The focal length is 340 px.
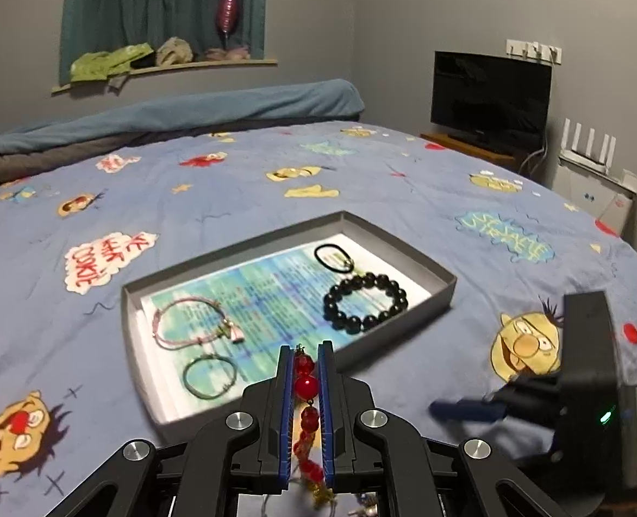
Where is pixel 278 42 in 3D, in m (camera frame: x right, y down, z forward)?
(-0.281, -1.614, 2.104)

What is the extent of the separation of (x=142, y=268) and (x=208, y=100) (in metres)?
0.999

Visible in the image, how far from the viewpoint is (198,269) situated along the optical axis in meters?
0.356

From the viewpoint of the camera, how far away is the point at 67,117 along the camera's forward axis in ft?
5.228

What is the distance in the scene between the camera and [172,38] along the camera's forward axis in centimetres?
199.0

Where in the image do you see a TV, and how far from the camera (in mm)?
[493, 96], 1357 mm

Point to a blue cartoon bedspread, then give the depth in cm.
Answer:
(254, 197), 58.4 cm

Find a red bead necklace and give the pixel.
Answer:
[306, 387]

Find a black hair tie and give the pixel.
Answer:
(335,258)

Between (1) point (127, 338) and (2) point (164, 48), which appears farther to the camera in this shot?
(2) point (164, 48)

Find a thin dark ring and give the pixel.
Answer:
[210,376]

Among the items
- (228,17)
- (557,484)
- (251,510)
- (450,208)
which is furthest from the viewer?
(228,17)

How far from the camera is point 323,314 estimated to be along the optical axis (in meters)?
0.324

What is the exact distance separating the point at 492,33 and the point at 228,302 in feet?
6.540

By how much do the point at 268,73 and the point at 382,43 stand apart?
884 mm

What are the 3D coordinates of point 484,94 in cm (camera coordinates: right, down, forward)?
(84.0, -83.5, 139.6)

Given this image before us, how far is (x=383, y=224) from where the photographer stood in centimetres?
49.9

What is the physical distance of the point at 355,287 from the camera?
1.165 ft

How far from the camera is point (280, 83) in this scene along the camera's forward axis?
7.500 ft

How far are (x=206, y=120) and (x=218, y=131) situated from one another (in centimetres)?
6.3

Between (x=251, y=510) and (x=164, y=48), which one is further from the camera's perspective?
(x=164, y=48)

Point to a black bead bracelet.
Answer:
[365, 303]

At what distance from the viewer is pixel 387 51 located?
2.096 m
